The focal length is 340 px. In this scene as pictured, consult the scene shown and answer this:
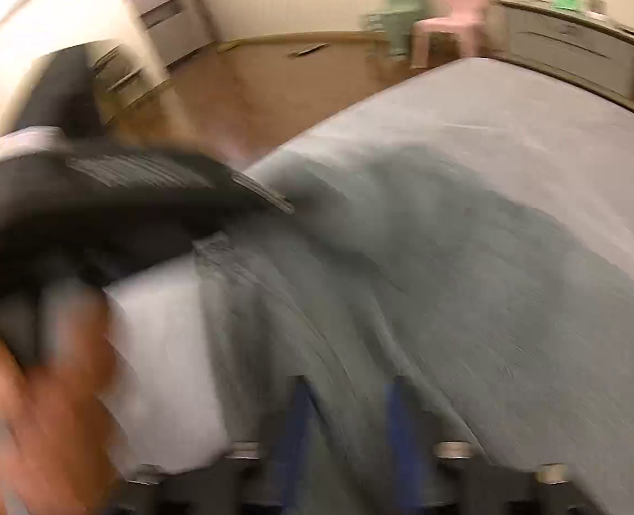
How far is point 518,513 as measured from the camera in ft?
0.164

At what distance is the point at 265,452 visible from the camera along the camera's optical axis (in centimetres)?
7.6

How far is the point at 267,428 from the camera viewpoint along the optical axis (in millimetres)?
85

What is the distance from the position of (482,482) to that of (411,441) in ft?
0.078

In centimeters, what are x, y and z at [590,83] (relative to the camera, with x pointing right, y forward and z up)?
(116.4, 97.5, 83.4)

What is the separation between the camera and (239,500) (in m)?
0.057

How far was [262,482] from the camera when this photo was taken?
0.066 metres

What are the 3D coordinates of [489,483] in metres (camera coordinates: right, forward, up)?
(0.038, 0.055, -0.049)

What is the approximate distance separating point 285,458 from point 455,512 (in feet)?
0.143

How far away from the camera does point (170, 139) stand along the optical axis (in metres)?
2.414

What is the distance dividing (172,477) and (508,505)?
0.080 m

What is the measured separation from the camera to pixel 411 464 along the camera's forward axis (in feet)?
0.222

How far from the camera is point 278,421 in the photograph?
0.088 meters

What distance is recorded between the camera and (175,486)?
0.061m

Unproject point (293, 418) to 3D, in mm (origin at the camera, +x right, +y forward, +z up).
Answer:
(-8, 90, -46)
